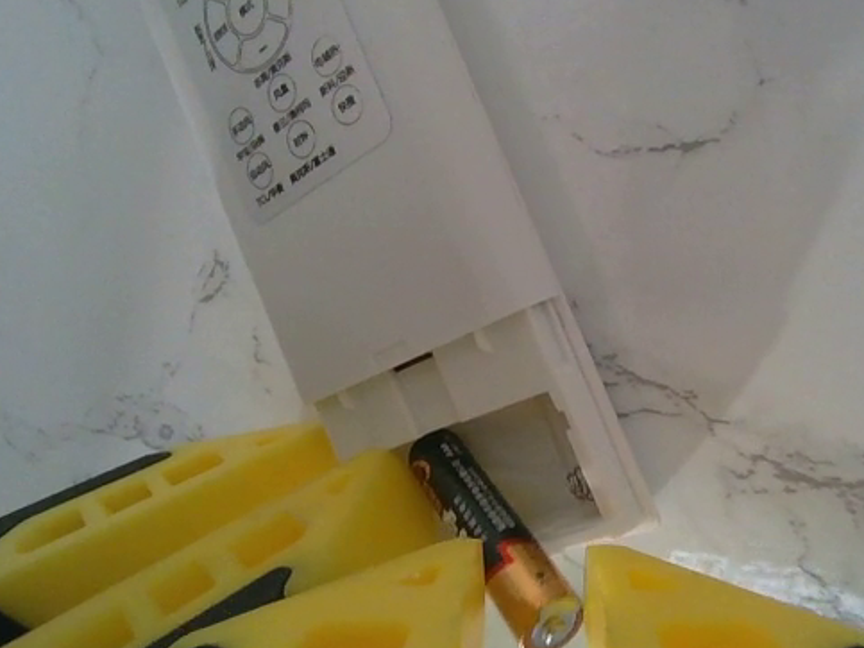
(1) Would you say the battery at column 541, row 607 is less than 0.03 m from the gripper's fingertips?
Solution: yes
